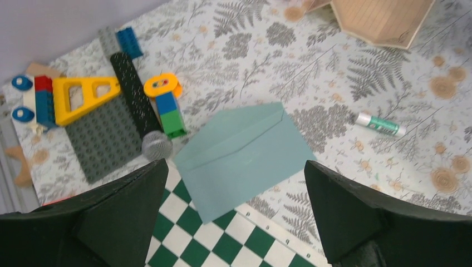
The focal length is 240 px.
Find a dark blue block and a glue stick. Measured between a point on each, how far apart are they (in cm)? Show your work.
Dark blue block: pixel (166, 102), depth ≈ 42.4 cm
Glue stick: pixel (387, 127), depth ≈ 40.3 cm
Gap in the image plane ≈ 38.4 cm
Depth gap = 42.4 - 40.3 = 2.1 cm
Straight-line distance = sqrt(gap in the image plane^2 + depth gap^2) = sqrt(38.4^2 + 2.1^2) = 38.5 cm
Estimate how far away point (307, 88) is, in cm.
45.1
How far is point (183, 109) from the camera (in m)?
0.45
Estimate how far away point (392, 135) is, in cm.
41.5
